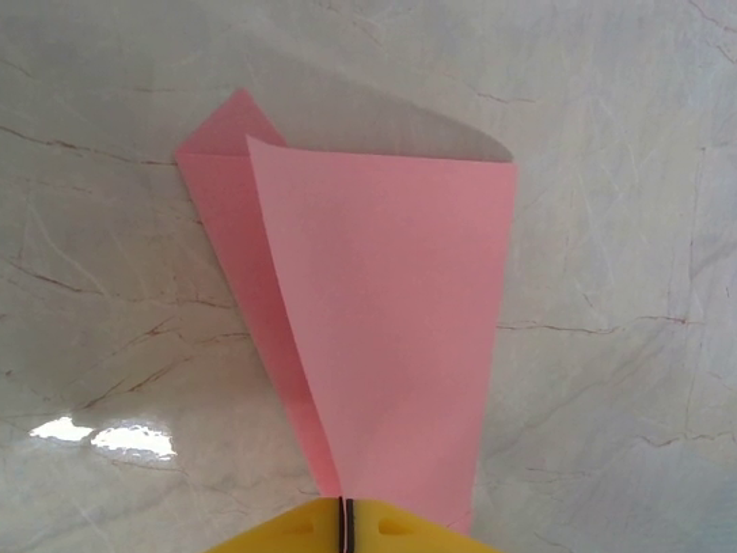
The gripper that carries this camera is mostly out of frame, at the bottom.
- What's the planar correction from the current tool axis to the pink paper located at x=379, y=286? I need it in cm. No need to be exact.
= 1 to the right, 3 up
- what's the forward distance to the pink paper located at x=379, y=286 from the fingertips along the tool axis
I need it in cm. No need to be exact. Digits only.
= 4
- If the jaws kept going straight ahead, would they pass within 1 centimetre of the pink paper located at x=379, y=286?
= no
